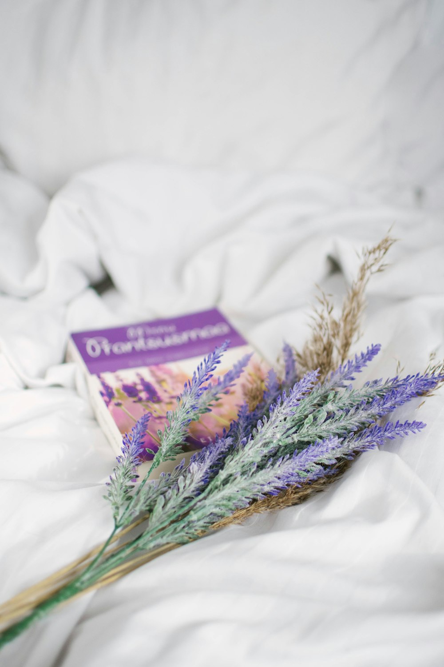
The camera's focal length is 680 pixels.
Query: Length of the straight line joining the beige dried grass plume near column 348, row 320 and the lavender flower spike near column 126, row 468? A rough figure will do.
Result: About 19 cm.
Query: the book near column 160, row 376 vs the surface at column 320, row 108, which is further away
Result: The surface at column 320, row 108, by depth.
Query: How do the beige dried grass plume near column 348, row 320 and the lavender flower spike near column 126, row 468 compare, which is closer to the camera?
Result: It looks like the lavender flower spike is nearer.
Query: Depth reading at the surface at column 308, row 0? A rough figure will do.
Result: Approximately 59 cm.
